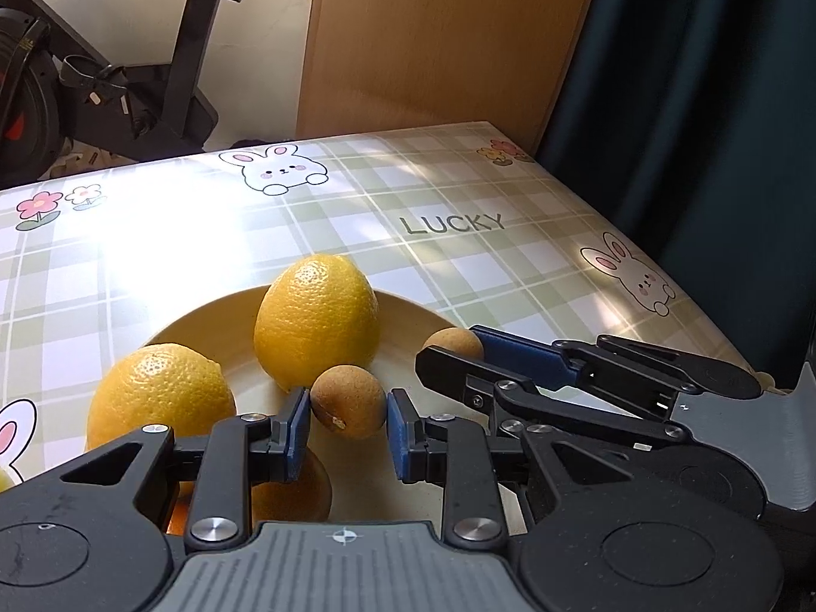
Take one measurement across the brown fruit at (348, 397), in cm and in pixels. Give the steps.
Real span ≈ 2.3 cm
Opposite edges: (348, 365), (348, 437)
Span in the image = 437 - 365 = 72 px
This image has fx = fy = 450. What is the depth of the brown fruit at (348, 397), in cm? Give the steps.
Depth = focal length * real span / span in the image = 450 * 2.3 / 72 = 14.4 cm
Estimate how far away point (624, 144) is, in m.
0.415
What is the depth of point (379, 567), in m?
0.054
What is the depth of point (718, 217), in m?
0.301
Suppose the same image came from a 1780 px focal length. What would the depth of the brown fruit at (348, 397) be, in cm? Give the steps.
Depth = focal length * real span / span in the image = 1780 * 2.3 / 72 = 56.9 cm
